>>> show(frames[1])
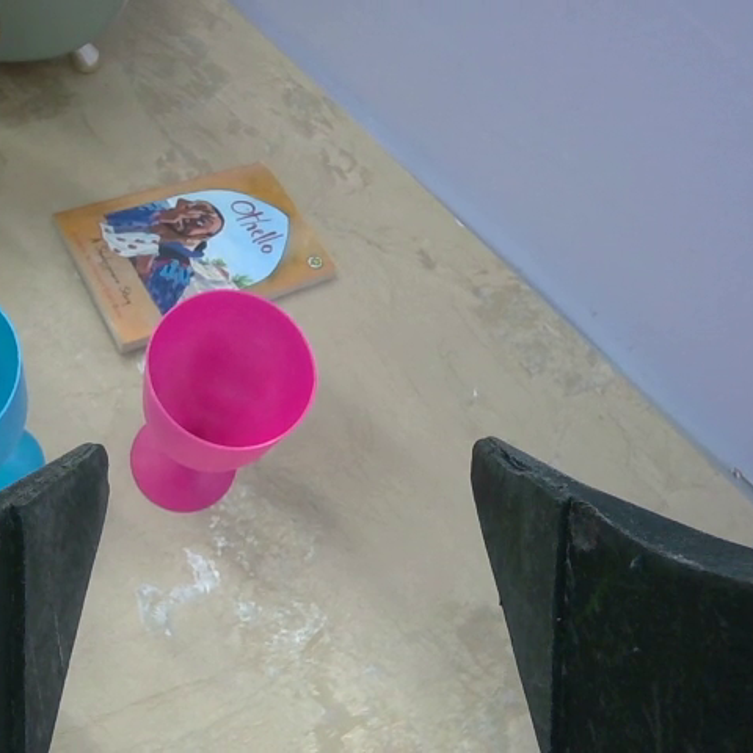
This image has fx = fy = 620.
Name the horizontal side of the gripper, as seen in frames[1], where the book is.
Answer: left
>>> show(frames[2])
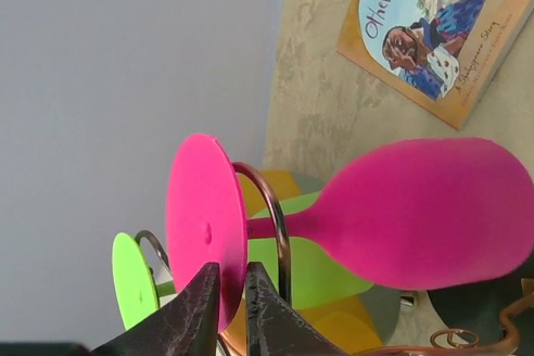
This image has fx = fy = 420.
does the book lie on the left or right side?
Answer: right
